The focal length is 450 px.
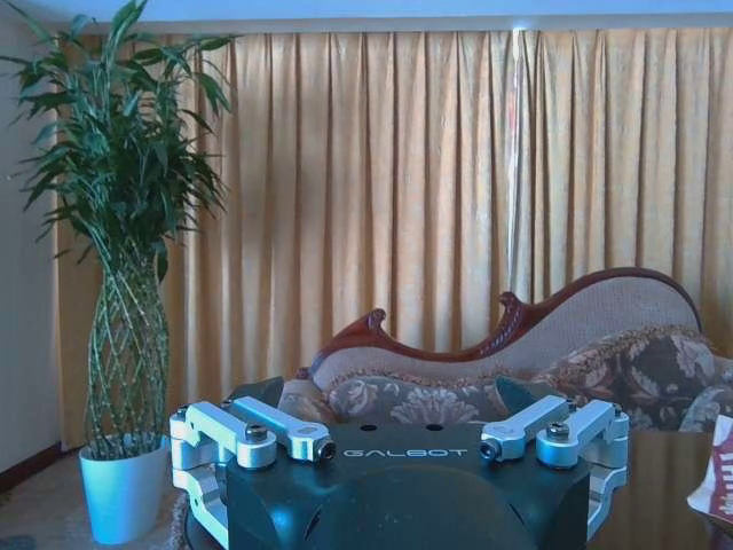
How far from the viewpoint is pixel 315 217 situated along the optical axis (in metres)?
2.473

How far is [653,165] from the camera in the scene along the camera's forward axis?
241.5 cm

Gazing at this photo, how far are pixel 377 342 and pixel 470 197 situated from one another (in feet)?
3.297

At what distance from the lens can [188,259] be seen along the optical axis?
2.481 m

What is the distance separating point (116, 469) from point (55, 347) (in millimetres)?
1156

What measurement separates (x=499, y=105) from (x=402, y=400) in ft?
5.488

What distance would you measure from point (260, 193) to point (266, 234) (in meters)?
0.227

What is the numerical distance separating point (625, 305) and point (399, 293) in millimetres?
1086

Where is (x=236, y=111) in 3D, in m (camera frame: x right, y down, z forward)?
(-0.716, -0.924, 2.452)

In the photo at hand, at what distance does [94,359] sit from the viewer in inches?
68.20

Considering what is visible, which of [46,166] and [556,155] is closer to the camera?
[46,166]

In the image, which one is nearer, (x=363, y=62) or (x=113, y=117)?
(x=113, y=117)

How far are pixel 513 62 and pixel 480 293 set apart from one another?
1.254 metres

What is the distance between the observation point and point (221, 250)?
2.481 meters

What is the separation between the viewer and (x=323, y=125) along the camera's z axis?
244.9 centimetres

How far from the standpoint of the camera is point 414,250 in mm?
2440

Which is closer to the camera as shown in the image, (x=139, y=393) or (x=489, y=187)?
(x=139, y=393)

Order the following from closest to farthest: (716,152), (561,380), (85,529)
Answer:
(561,380) < (85,529) < (716,152)

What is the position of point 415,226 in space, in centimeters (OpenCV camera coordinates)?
(25.7, -29.4, 243.6)

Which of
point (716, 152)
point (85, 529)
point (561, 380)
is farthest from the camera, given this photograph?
point (716, 152)

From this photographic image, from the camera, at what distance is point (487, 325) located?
7.959ft

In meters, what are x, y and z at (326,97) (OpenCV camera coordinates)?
(-0.220, -0.994, 2.442)

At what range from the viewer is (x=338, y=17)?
85.73 inches
